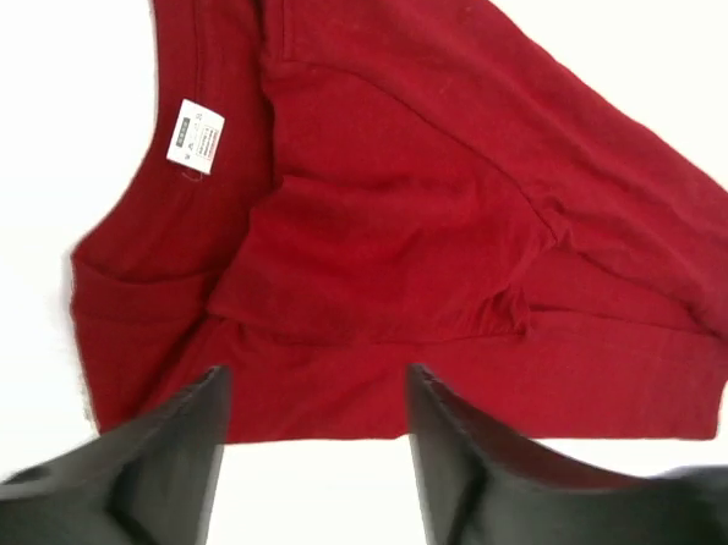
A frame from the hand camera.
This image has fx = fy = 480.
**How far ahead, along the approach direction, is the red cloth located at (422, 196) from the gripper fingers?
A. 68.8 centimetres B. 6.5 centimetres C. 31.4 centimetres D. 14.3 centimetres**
D. 14.3 centimetres

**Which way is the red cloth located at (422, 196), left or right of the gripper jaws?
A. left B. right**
B. right

